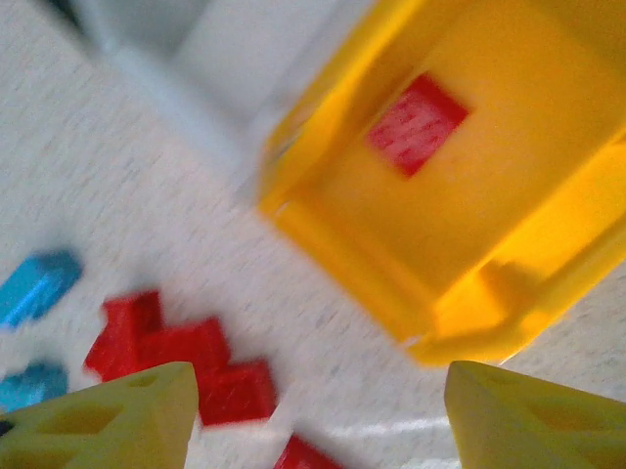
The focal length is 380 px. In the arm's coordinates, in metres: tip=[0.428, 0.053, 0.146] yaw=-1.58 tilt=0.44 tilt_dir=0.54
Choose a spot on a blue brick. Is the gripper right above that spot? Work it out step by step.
Blue brick: at (33, 288)
Going straight down, the gripper lands at: (366, 293)
Gap right in the image ≈ -0.220 m
Gap up in the image ≈ -0.011 m
Image right, in the arm's axes = (cos(yaw), sin(yaw)) = (cos(-1.58), sin(-1.58)) = (-0.009, -1.000)
Image up, in the arm's axes = (-sin(yaw), cos(yaw)) = (1.000, -0.009)
Move = gap right * image right + gap up * image up = -0.220 * (-0.009, -1.000) + (-0.011) * (1.000, -0.009) = (-0.009, 0.220) m
Goal = tip + move = (0.428, 0.053) + (-0.009, 0.220) = (0.419, 0.273) m
Distance to move = sqrt((-0.009)^2 + 0.220^2) = 0.220 m
Lined up (within 0.02 m)? 0.220 >= 0.02, so no
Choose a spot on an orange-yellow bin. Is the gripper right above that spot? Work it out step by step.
Orange-yellow bin: at (468, 253)
Going straight down, the gripper lands at: (366, 293)
Gap right in the image ≈ 0.051 m
Gap up in the image ≈ 0.015 m
Image right, in the arm's axes = (cos(yaw), sin(yaw)) = (cos(-1.58), sin(-1.58)) = (-0.009, -1.000)
Image up, in the arm's axes = (-sin(yaw), cos(yaw)) = (1.000, -0.009)
Move = gap right * image right + gap up * image up = 0.051 * (-0.009, -1.000) + 0.015 * (1.000, -0.009) = (0.015, -0.051) m
Goal = tip + move = (0.428, 0.053) + (0.015, -0.051) = (0.443, 0.002) m
Distance to move = sqrt(0.015^2 + (-0.051)^2) = 0.053 m
Lined up (within 0.02 m)? 0.053 >= 0.02, so no
